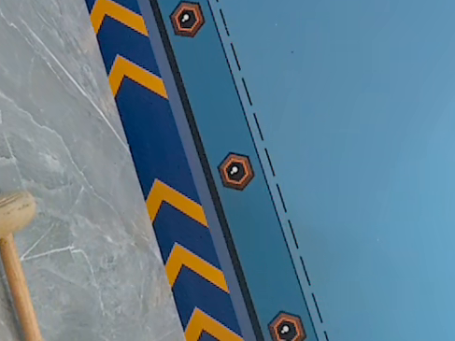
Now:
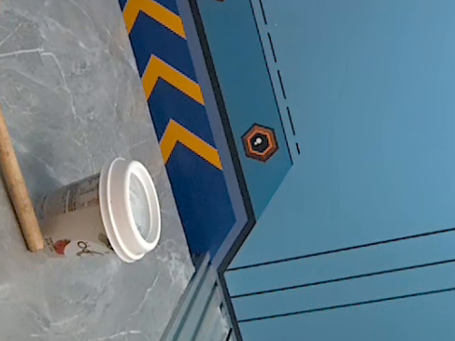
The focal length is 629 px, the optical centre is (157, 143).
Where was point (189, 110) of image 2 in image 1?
[213, 298]
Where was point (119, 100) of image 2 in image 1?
[145, 291]
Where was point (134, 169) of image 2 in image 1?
out of view
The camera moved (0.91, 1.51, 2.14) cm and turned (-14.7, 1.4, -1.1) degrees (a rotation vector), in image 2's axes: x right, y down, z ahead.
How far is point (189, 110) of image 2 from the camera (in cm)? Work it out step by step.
Same point in image 1: (213, 298)
Lens distortion: small, but non-square pixels can throw off triangulation
Depth ≈ 81.8 cm
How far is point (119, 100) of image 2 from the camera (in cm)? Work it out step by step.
Same point in image 1: (145, 291)
Lens distortion: small, but non-square pixels can throw off triangulation
Depth ≈ 67.5 cm
